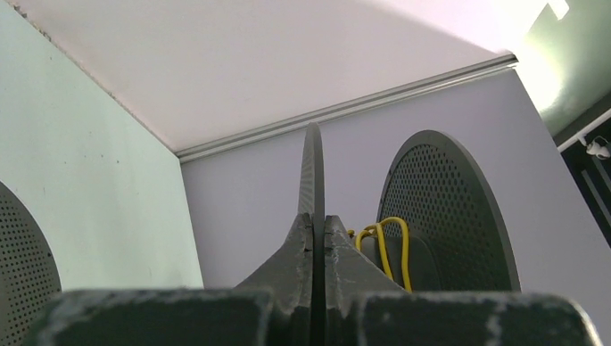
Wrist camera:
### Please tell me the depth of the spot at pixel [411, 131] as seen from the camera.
99.8 centimetres

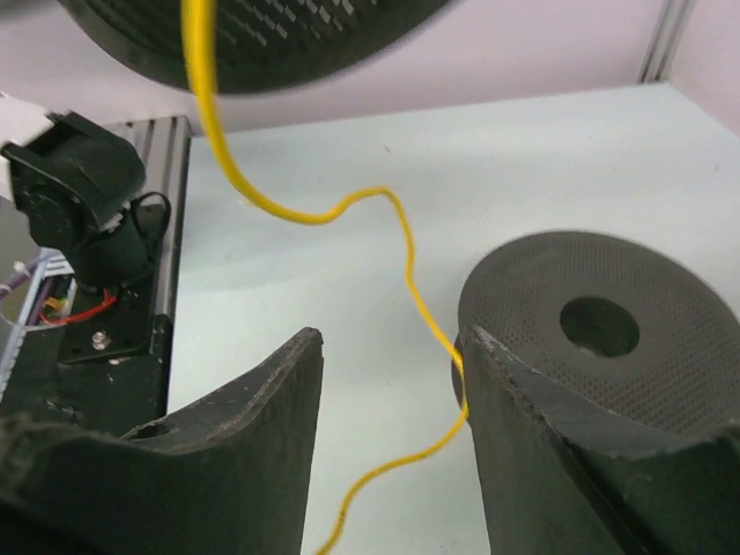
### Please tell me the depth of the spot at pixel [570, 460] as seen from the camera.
5.9 centimetres

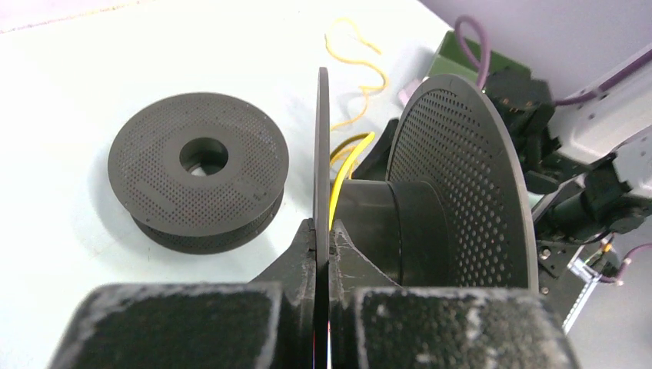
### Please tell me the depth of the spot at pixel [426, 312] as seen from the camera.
3.3 centimetres

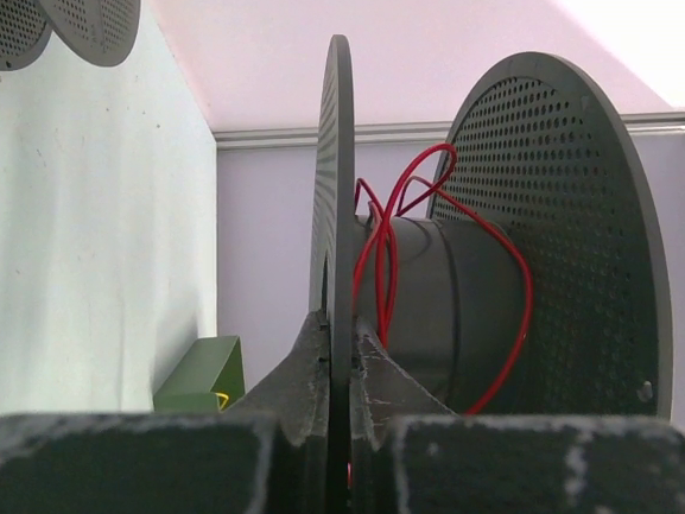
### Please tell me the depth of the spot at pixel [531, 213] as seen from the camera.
17.6 centimetres

